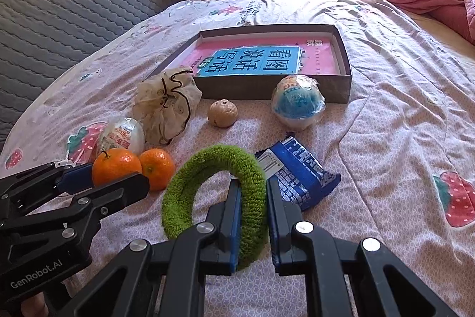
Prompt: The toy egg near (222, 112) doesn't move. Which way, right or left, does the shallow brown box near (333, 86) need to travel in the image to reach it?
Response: left

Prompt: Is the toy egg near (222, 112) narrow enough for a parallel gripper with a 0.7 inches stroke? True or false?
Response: false

